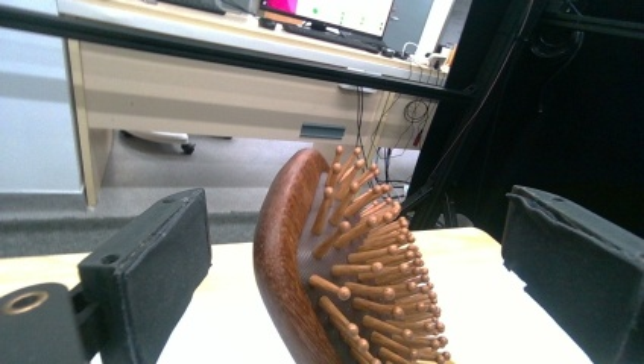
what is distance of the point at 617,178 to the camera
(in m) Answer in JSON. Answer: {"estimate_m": 1.0}
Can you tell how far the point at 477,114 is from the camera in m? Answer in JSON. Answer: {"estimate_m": 1.2}
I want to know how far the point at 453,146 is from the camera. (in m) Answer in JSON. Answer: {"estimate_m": 1.3}
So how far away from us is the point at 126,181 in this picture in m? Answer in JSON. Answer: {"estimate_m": 1.5}
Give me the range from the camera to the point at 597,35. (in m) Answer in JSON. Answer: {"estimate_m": 1.1}
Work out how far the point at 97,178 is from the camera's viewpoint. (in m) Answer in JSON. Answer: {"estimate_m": 1.3}
